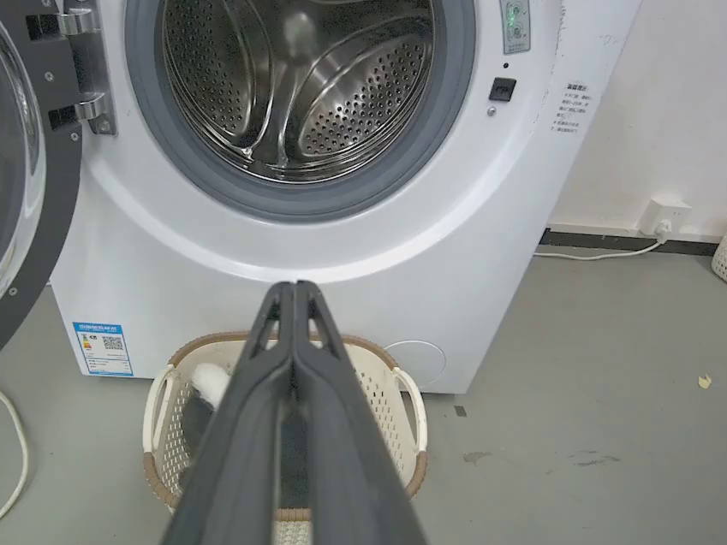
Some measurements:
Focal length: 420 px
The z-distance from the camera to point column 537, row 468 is 25.4 in.
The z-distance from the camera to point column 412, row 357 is 24.7 in.
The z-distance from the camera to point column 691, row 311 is 41.2 in.
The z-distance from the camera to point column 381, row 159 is 18.9 in.
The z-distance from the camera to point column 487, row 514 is 22.5 in.
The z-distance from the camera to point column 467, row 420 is 27.3 in.
